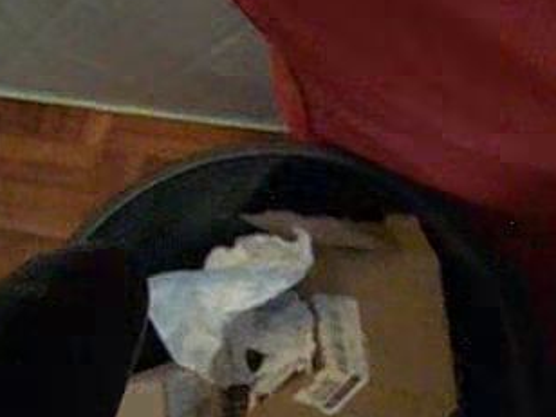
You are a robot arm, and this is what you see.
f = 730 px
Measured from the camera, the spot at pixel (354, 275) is 48.3 centimetres away.
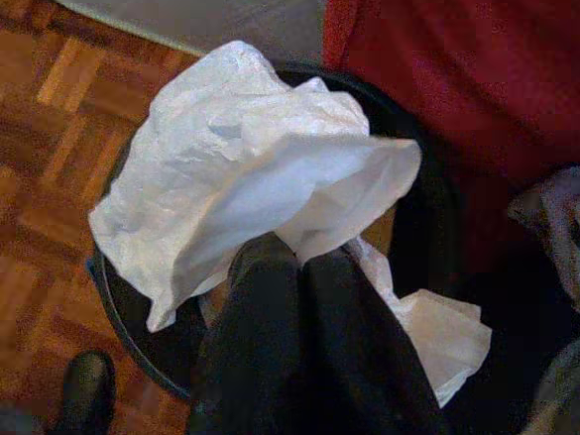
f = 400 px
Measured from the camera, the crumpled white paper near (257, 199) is 8.1 centimetres away.
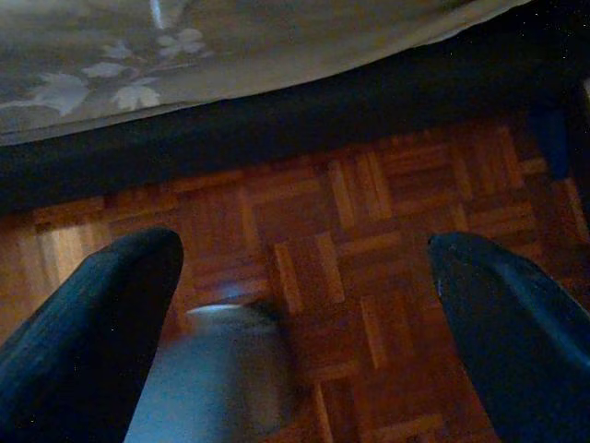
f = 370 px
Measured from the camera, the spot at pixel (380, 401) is 65.7 centimetres away.
